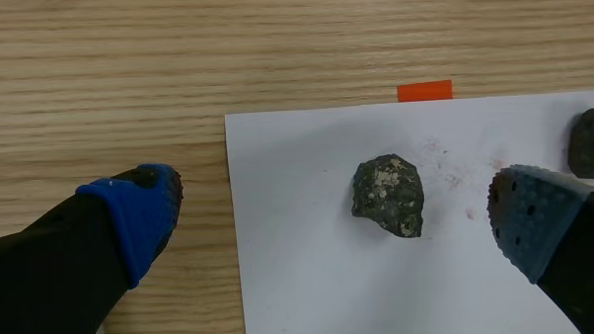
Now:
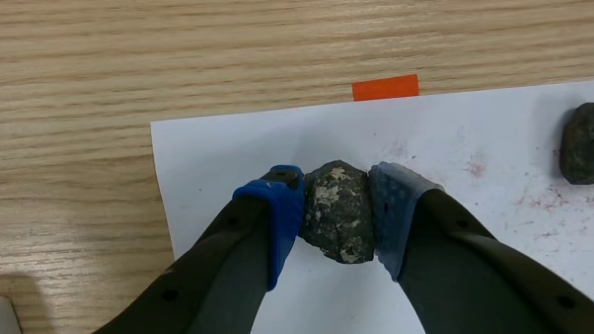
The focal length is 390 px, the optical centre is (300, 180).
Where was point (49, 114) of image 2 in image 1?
[140, 103]
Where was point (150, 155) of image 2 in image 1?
[223, 142]
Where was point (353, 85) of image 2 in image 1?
[398, 87]
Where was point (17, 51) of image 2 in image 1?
[118, 50]
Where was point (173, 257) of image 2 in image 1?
[234, 233]
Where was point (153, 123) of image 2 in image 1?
[229, 115]
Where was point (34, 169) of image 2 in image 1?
[122, 151]
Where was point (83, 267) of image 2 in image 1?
hidden
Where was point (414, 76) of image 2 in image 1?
[449, 81]
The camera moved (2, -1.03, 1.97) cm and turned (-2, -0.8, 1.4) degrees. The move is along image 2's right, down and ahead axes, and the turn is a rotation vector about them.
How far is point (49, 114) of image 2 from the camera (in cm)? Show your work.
Same point in image 1: (140, 103)
Lens distortion: small
With the camera's turn undone = (140, 103) rotated by (2, 0.8, -1.4) degrees = (143, 93)
Parallax in x = 143 - 49 = 94 px
Pixels from centre = 143 - 300 = -157 px
Depth = (focal length · move right - pixels from centre · move ahead) / parallax = (390 · 2 - (-157) · 1.97) / 94 = (780 - (-309.29)) / 94 = 1089.29 / 94 = 11.6 cm
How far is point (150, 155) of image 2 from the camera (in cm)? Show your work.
Same point in image 1: (223, 142)
Lens distortion: small
With the camera's turn undone = (223, 142) rotated by (2, 0.8, -1.4) degrees = (227, 130)
Parallax in x = 227 - 150 = 77 px
Pixels from centre = 227 - 300 = -73 px
Depth = (focal length · move right - pixels from centre · move ahead) / parallax = (390 · 2 - (-73) · 1.97) / 77 = (780 - (-143.81)) / 77 = 923.81 / 77 = 12.0 cm
